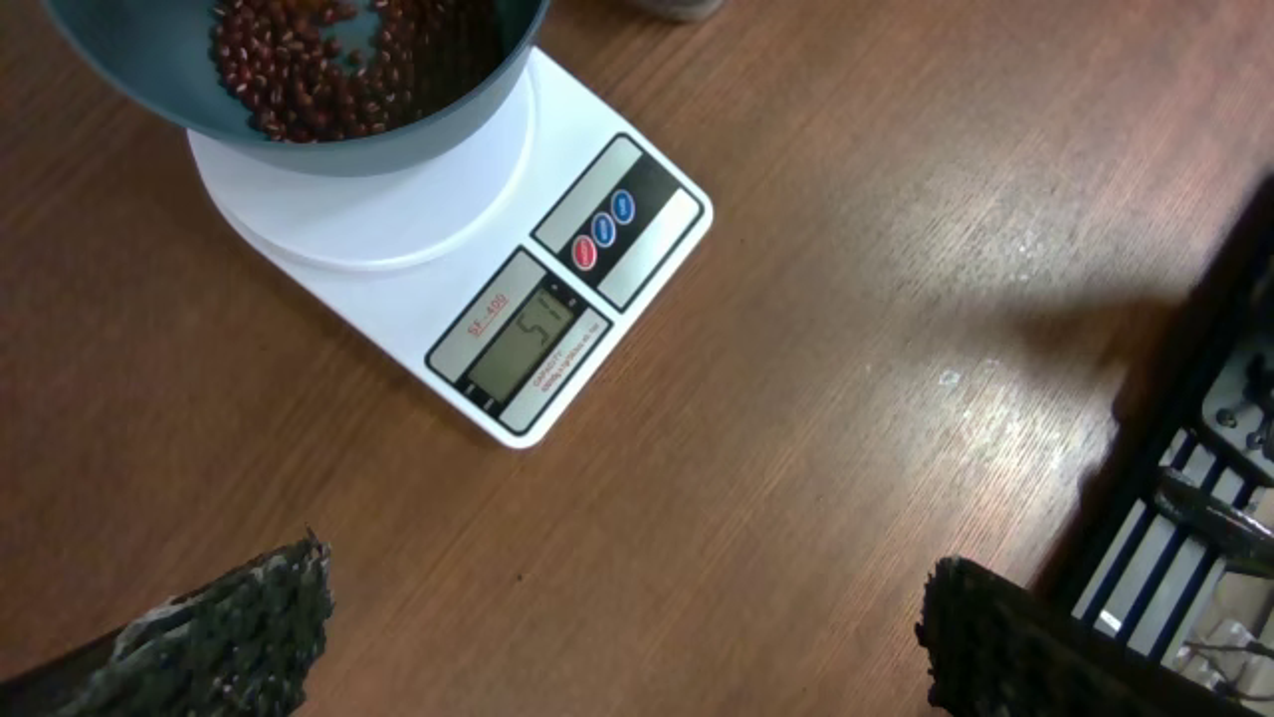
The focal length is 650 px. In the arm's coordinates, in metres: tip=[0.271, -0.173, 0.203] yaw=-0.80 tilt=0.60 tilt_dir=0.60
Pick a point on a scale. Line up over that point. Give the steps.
Scale: pixel (538, 327)
Spot straight below the gripper: (580, 492)
Error right in the image ≈ -0.022 m
Error up in the image ≈ 0.075 m
Image right, in the arm's axes = (cos(yaw), sin(yaw)) = (cos(-0.80), sin(-0.80)) = (0.697, -0.717)
Image up, in the arm's axes = (-sin(yaw), cos(yaw)) = (0.717, 0.697)
Move = error right × image right + error up × image up = -0.022 × (0.697, -0.717) + 0.075 × (0.717, 0.697) = (0.038, 0.068) m
Goal = tip + move = (0.271, -0.173) + (0.038, 0.068) = (0.309, -0.105) m
Distance to move = √(0.038² + 0.068²) = 0.078 m
Lined up before the move (within 0.02 m)? 0.078 ≥ 0.02, so no
